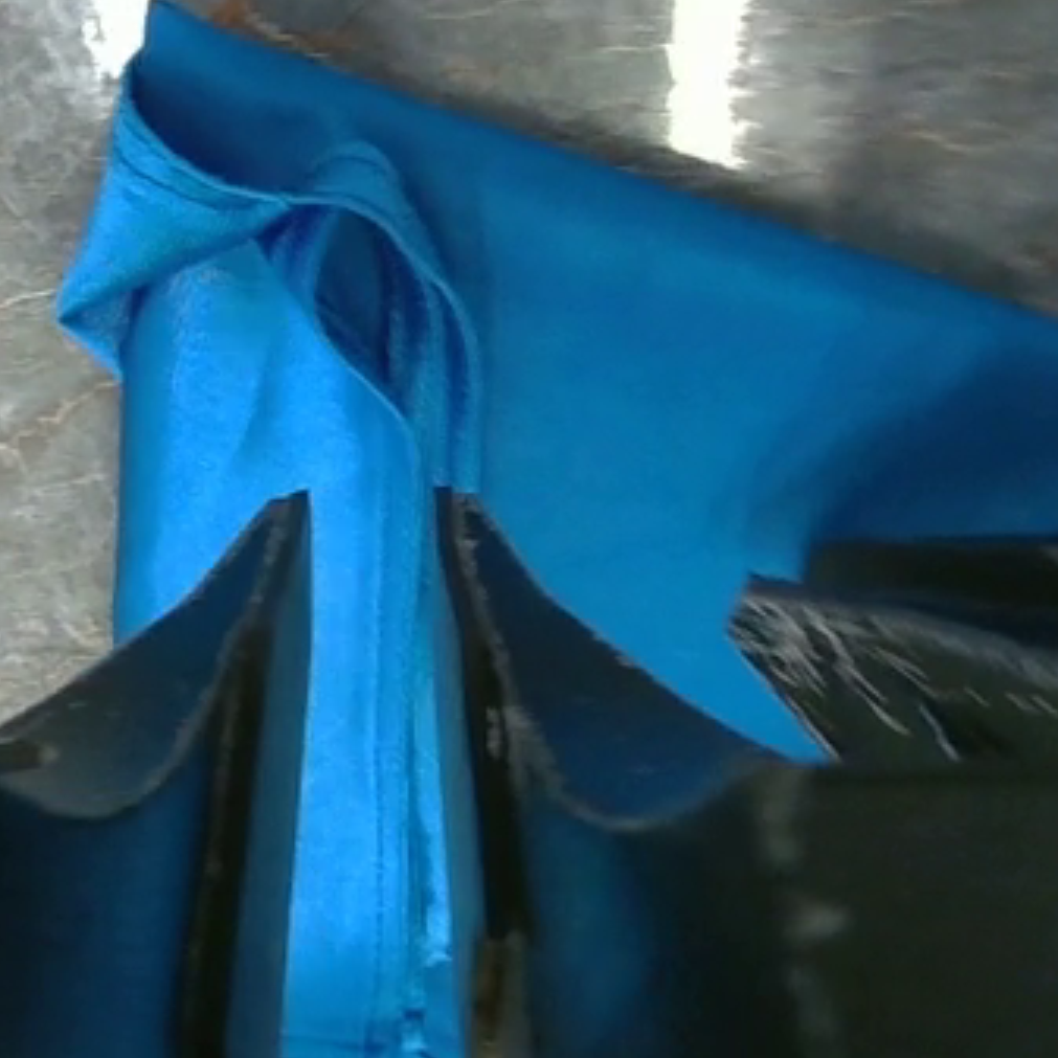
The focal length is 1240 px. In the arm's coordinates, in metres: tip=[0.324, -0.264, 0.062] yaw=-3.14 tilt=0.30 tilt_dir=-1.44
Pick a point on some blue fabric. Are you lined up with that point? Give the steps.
Blue fabric: at (359, 296)
Where the gripper would land: (381, 352)
Gap right in the picture: about -0.003 m
Gap up in the picture: about 0.009 m
Picture right, in the arm's axes = (cos(yaw), sin(yaw)) = (cos(-3.14), sin(-3.14)) = (-1.000, -0.002)
Picture up, in the arm's axes = (-sin(yaw), cos(yaw)) = (0.002, -1.000)
Move = gap right * picture right + gap up * picture up = -0.003 * (-1.000, -0.002) + 0.009 * (0.002, -1.000) = (0.003, -0.009) m
Target = tip + move = (0.324, -0.264) + (0.003, -0.009) = (0.327, -0.273) m
Distance to move = sqrt(0.003^2 + (-0.009)^2) = 0.009 m
Lined up (within 0.02 m)? 0.009 < 0.02, so yes
